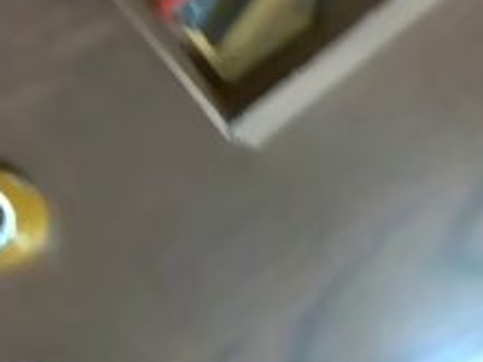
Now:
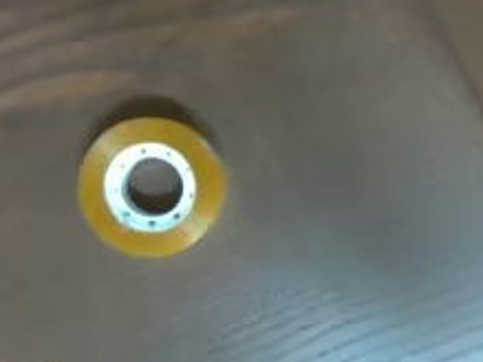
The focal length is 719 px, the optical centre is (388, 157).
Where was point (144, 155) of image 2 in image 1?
out of view
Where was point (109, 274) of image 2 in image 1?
out of view
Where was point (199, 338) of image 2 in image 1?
[47, 327]
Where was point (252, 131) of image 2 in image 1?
[56, 166]
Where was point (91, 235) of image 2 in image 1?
out of view
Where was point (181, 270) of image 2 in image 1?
[24, 279]
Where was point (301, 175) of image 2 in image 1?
[98, 191]
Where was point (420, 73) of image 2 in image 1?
[171, 97]
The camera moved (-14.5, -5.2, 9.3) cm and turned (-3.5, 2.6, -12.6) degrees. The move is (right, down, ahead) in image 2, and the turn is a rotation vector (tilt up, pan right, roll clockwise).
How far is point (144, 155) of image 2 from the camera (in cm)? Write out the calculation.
In image 1: out of view, so can't triangulate
Depth ≈ 28.5 cm
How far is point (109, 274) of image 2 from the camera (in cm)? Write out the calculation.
In image 1: out of view, so can't triangulate
Depth ≈ 30.2 cm
